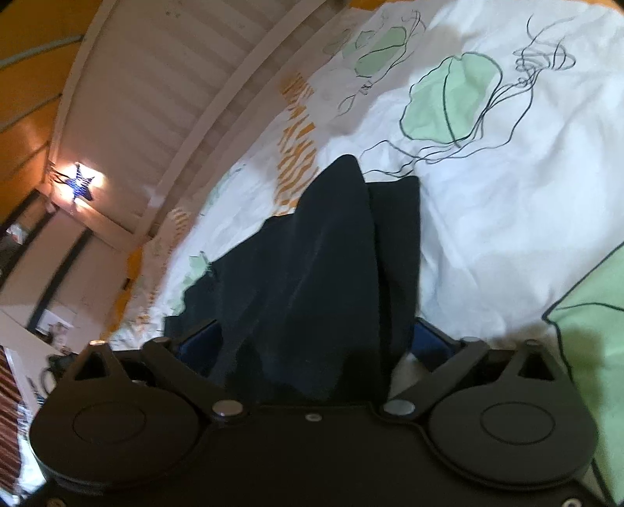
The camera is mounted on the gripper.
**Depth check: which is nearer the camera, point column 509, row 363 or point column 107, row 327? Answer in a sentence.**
It looks like point column 509, row 363 is nearer.

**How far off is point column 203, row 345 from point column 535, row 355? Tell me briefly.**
11.8 centimeters

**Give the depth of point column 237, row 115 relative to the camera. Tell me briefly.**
About 109.6 centimeters.

